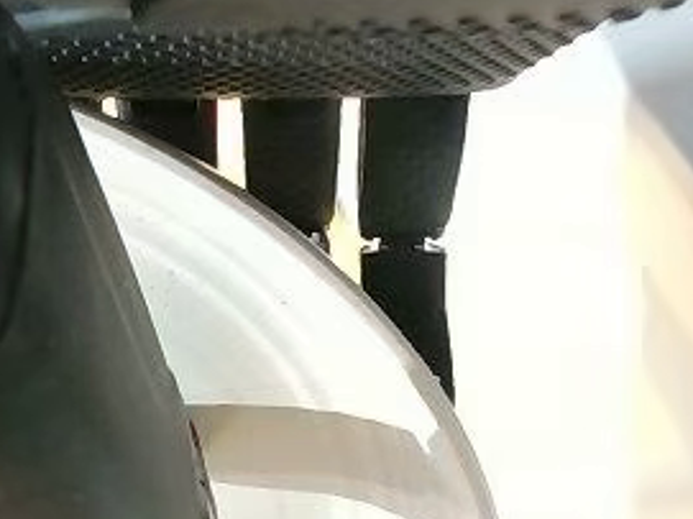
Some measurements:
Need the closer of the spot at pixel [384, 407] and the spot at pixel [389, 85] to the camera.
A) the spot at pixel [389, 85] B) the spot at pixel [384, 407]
A)
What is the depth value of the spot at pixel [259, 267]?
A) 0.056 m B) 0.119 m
B)
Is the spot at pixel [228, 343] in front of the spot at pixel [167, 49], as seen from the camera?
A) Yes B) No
B)
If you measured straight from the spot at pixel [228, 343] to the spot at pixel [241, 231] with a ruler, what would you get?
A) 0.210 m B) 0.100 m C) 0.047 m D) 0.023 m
D)
